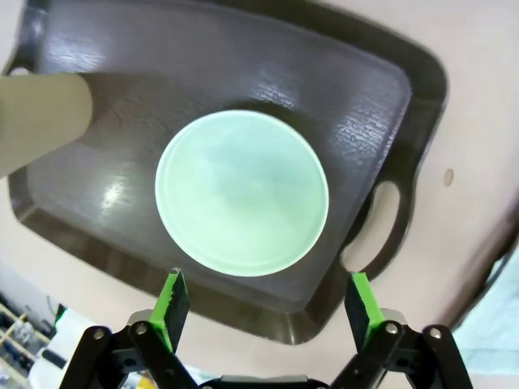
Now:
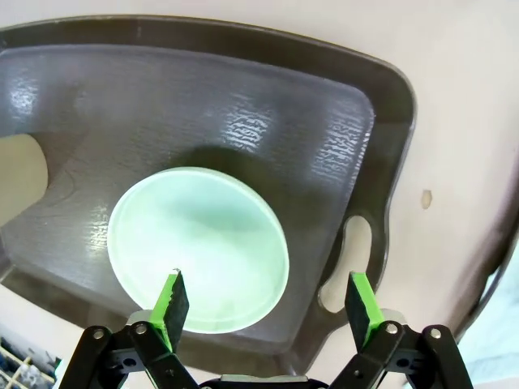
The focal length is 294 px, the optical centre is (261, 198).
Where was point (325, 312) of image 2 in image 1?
[345, 272]
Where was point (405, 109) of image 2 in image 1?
[438, 86]
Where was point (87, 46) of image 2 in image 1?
out of view
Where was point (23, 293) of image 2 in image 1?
[43, 233]
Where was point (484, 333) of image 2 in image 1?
[485, 321]
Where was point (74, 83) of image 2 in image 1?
[134, 28]
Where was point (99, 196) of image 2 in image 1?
[145, 137]
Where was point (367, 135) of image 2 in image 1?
[404, 110]
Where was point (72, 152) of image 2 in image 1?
[122, 93]
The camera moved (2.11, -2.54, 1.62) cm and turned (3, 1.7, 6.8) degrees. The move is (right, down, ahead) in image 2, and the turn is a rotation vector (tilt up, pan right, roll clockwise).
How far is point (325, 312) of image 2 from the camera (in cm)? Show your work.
Same point in image 1: (345, 272)
Lens distortion: too large to triangulate
Estimated depth ≈ 22.4 cm
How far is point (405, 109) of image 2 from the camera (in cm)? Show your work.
Same point in image 1: (438, 86)
Lens distortion: too large to triangulate
Estimated depth ≈ 15.8 cm
